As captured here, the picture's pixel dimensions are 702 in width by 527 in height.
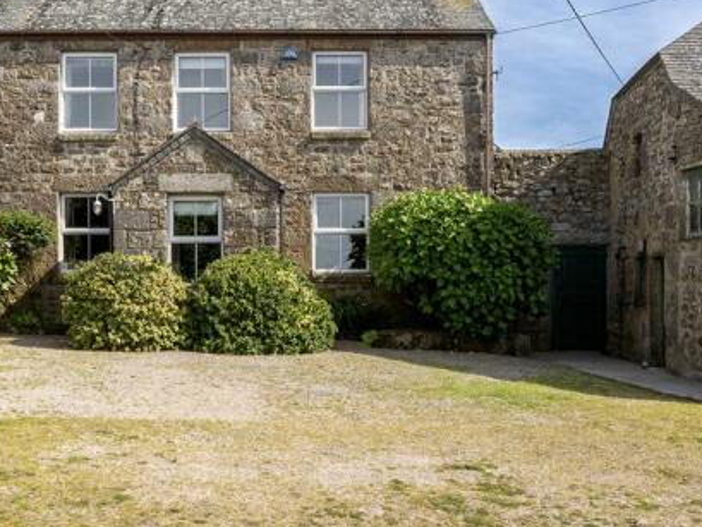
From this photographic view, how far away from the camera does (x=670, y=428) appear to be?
889 cm

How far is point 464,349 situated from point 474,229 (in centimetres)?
231

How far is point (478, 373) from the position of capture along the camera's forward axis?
12.7 metres

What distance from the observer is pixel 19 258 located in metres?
16.4

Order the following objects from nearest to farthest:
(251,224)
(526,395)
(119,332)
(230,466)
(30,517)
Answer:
(30,517), (230,466), (526,395), (119,332), (251,224)

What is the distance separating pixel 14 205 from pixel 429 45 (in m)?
9.44

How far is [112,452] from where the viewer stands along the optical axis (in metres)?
6.61

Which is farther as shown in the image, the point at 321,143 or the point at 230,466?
the point at 321,143

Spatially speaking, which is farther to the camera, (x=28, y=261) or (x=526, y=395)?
(x=28, y=261)

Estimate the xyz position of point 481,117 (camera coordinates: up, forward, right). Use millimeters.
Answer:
(3049, 17542, 2631)

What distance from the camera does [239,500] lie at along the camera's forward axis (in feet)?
18.1

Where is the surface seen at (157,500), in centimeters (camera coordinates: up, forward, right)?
(-160, 536, -133)

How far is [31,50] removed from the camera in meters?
16.7

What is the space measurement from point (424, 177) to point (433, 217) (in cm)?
192

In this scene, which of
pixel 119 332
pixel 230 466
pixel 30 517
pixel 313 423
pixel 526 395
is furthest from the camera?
pixel 119 332

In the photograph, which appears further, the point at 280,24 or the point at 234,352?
the point at 280,24

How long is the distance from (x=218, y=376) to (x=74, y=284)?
4.44 meters

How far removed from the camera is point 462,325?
1558cm

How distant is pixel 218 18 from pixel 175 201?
4.35 m

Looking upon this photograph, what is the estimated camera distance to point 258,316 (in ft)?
45.7

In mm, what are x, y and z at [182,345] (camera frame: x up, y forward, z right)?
(-1441, 13918, -2983)

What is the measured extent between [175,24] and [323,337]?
7532 millimetres

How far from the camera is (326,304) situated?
1516 cm
